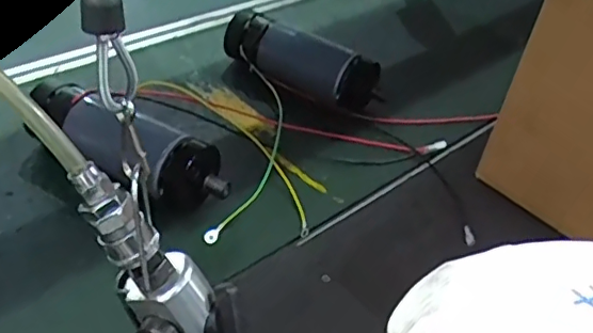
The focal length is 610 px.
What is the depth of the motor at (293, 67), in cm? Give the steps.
Opposite edges: (225, 32), (373, 91)
Real span ≈ 21.4 cm
Span in the image = sqrt((373 - 225)^2 + (91 - 32)^2) = 159 px
Depth = focal length * real span / span in the image = 610 * 21.4 / 159 = 82.1 cm
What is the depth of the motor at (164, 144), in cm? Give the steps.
Opposite edges: (30, 96), (229, 188)
Real span ≈ 22.4 cm
Span in the image = sqrt((229 - 30)^2 + (188 - 96)^2) = 219 px
Depth = focal length * real span / span in the image = 610 * 22.4 / 219 = 62.4 cm
